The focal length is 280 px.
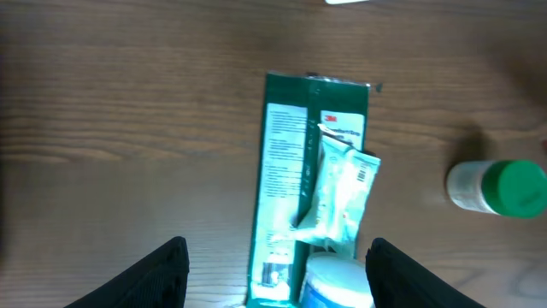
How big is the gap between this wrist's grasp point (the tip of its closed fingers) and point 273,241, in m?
0.255

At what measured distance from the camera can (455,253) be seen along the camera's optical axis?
1.264 feet

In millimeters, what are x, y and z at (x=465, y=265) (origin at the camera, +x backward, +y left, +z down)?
(-386, -267, 156)

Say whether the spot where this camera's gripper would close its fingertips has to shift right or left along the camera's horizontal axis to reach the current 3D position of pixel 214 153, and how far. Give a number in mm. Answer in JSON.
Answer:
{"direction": "left", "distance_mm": 76}

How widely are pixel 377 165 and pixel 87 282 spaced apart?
381 millimetres

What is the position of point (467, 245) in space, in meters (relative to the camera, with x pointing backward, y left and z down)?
(-0.388, -0.271, 0.128)

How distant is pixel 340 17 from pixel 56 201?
0.432 meters

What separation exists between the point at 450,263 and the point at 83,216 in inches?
18.98

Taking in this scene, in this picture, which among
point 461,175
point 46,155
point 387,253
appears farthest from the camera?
point 461,175

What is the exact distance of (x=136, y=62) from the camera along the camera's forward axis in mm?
346

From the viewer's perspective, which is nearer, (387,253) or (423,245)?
(387,253)

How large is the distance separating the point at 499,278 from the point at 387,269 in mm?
447

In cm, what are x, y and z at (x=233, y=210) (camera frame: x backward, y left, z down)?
(-34.9, 5.2, 6.9)

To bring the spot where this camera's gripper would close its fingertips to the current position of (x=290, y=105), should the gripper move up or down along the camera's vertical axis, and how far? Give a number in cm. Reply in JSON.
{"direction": "up", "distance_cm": 9.7}

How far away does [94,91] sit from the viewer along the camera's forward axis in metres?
0.336

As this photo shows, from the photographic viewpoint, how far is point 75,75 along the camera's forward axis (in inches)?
13.18

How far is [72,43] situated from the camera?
1.105 feet

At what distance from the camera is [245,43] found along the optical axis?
1.201ft

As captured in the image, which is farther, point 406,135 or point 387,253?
point 406,135

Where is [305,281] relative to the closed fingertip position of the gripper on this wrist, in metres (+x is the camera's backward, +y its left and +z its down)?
(-0.205, -0.034, 0.104)

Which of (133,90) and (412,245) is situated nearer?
(133,90)

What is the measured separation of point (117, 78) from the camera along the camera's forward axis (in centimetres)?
34.1

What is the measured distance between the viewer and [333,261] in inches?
12.68

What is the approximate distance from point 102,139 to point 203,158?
12.2cm

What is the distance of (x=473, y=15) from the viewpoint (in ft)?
1.363

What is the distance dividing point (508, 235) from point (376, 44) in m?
0.335

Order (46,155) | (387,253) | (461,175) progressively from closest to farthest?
(387,253), (46,155), (461,175)
